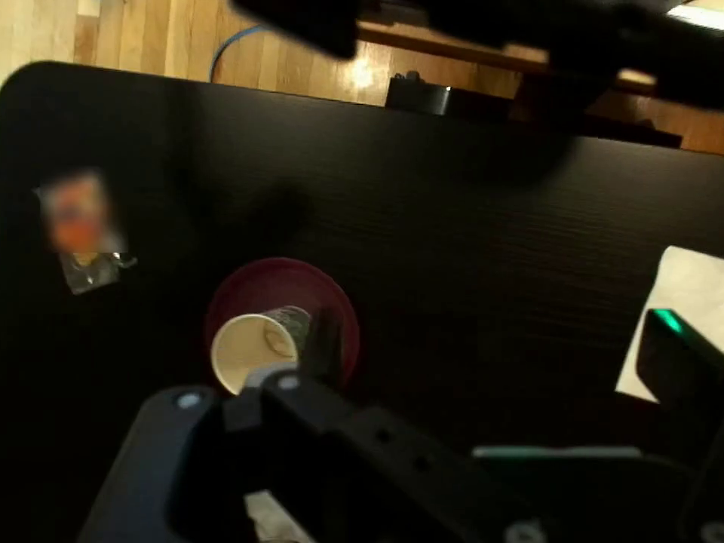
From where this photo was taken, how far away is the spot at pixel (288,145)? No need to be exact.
63 centimetres

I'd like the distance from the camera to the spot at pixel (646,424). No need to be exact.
60 centimetres

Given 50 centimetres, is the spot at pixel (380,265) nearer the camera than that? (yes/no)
no

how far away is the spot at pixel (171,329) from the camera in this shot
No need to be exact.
69 centimetres

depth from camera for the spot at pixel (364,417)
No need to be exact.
10 centimetres

